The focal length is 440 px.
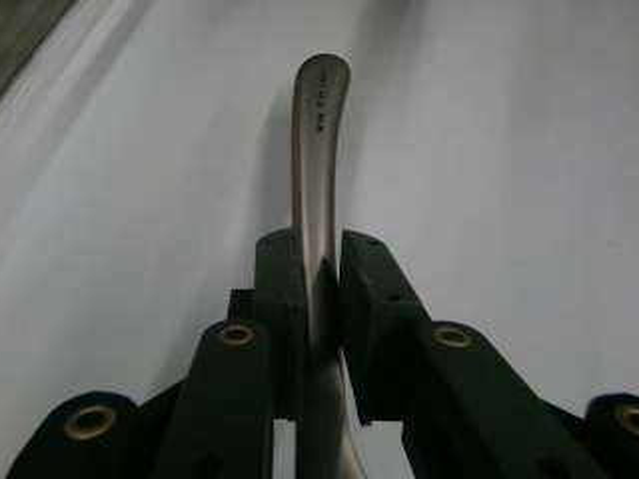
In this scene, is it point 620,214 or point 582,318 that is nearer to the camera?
point 582,318

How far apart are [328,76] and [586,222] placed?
0.371 feet

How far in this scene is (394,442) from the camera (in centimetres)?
12.2

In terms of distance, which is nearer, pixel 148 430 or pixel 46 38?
pixel 148 430

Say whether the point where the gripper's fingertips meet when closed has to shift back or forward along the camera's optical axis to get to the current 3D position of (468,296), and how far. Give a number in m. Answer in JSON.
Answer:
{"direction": "forward", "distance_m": 0.036}

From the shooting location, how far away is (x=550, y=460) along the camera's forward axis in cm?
4.8

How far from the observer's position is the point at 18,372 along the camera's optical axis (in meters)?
0.118

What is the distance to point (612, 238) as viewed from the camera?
0.170m

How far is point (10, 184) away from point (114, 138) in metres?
0.039

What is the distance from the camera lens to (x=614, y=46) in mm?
220

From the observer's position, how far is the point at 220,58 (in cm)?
18.2

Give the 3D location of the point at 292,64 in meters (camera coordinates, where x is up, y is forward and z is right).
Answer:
(0.075, 0.186, -0.012)

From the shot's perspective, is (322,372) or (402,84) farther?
(402,84)

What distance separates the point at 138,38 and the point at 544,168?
0.177 meters

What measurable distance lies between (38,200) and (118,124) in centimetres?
4.1

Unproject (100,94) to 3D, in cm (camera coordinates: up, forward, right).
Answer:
(5.8, 16.4, -8.7)

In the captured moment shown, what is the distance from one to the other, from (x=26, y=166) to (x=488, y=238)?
16.8 centimetres

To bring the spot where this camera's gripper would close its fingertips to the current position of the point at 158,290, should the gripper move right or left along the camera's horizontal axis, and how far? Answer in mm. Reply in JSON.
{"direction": "left", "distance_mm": 50}

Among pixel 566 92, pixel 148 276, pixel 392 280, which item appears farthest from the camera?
pixel 566 92

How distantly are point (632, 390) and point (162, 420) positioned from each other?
5.84 inches

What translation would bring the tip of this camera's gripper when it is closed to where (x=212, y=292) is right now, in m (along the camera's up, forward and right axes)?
(-0.010, 0.023, -0.033)

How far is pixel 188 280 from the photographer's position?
13.7cm

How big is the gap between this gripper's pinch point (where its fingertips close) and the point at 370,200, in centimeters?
5.5

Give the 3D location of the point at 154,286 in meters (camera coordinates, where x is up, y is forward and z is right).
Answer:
(-0.015, 0.135, -0.053)

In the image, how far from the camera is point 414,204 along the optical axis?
0.163 m

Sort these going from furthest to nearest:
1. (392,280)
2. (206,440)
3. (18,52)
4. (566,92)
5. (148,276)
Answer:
(566,92), (18,52), (148,276), (392,280), (206,440)

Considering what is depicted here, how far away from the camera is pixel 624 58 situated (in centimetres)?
21.7
